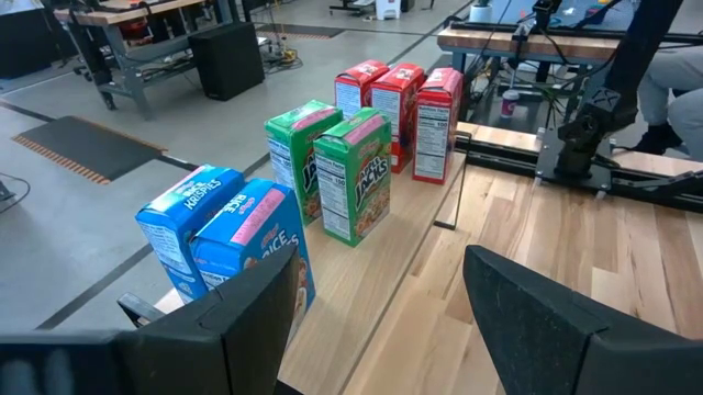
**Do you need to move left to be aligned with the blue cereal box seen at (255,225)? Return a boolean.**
True

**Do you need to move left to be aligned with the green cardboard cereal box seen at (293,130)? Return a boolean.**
True

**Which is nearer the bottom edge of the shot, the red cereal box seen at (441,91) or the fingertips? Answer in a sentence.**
The fingertips are closer to the bottom edge than the red cereal box seen at (441,91).

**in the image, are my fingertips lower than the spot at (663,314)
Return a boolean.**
False.

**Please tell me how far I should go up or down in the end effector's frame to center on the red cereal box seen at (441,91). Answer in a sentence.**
The up/down offset of the red cereal box seen at (441,91) from the tool axis, in the end effector's frame, is 3.5 cm up.

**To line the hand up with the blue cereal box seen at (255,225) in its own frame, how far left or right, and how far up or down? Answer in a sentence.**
The gripper should go 7.4 cm left and 3.8 cm down.

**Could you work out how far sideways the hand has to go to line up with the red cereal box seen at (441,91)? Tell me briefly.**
Estimate: 8.4 cm right.

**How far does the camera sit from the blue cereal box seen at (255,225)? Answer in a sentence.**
It's roughly 22.9 cm from the lens.

